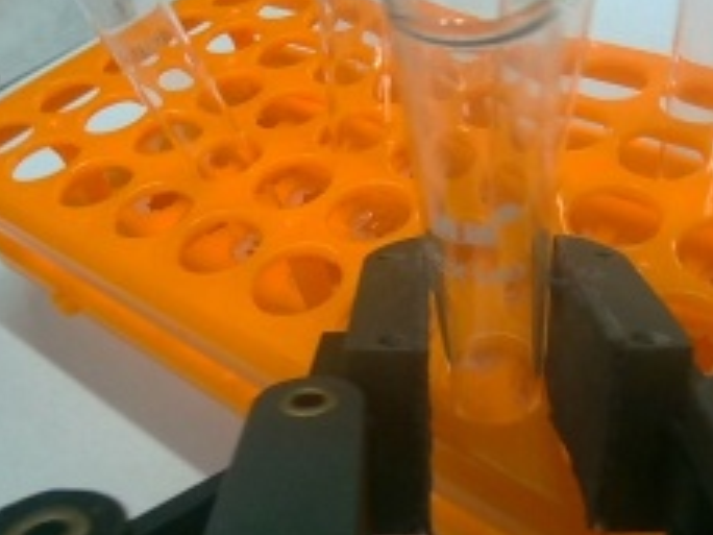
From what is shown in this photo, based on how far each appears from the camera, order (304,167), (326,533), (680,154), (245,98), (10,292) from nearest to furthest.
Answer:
1. (326,533)
2. (680,154)
3. (304,167)
4. (245,98)
5. (10,292)

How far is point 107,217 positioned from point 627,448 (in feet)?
0.413

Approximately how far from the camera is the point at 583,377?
3.11 inches

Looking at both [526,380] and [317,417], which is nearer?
[317,417]

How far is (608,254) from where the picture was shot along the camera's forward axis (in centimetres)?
9.3

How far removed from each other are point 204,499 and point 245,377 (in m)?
0.060

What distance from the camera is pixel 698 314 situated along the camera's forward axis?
0.111 m

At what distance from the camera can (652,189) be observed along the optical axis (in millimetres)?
132

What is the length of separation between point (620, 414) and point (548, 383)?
0.020 meters

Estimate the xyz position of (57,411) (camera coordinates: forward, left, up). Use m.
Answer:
(0.189, 0.078, -0.039)

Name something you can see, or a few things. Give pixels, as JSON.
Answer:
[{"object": "test tube", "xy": [489, 223]}]

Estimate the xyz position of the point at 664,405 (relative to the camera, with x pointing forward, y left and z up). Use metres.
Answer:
(0.071, -0.034, -0.015)

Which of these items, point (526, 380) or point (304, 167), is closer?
point (526, 380)

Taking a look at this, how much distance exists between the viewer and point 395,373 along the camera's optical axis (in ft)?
0.247

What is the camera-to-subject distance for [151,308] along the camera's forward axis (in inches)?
5.64

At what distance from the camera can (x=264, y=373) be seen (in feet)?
0.410

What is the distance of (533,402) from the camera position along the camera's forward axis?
0.094 metres

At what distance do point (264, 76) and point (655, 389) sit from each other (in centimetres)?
15.2
